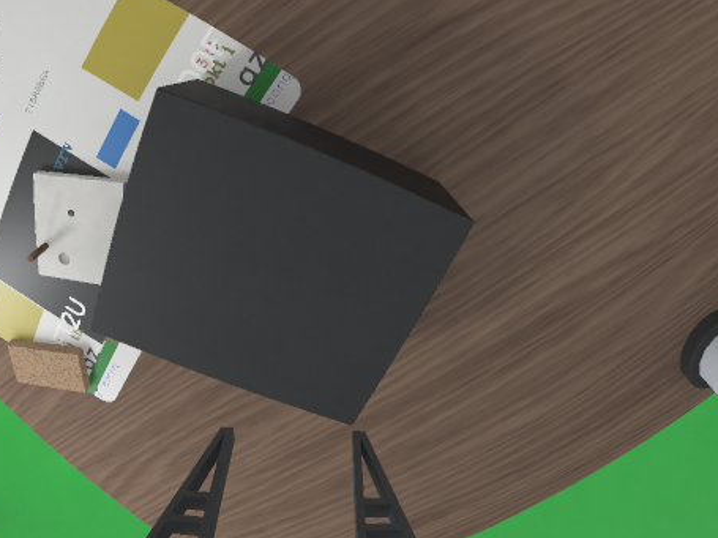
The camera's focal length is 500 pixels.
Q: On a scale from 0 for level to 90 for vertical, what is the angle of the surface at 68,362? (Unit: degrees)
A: roughly 1 deg
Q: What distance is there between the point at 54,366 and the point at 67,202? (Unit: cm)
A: roughly 15.9 cm
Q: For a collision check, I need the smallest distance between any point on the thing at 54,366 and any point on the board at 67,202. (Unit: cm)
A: roughly 7.1 cm
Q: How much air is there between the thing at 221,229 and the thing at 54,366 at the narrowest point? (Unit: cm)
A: roughly 9.9 cm
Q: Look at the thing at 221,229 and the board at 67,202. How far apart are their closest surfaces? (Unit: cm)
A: roughly 0.8 cm
